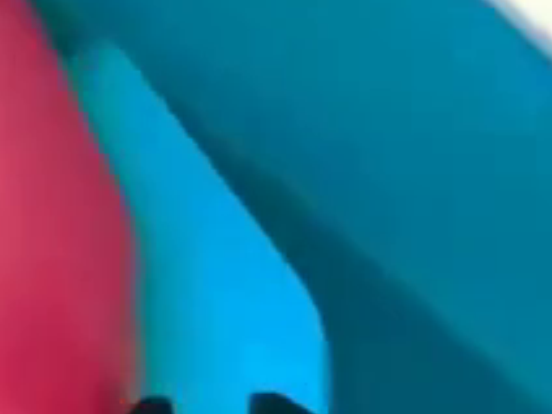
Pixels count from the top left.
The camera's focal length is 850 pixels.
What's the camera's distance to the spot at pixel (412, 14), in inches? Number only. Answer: 5.4
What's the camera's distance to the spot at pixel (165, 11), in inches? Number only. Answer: 5.2
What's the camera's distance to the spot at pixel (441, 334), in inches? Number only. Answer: 5.5
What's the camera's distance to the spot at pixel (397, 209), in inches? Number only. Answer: 5.4
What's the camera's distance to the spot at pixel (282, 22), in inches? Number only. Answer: 5.3
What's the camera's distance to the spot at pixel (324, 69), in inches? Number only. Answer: 5.3
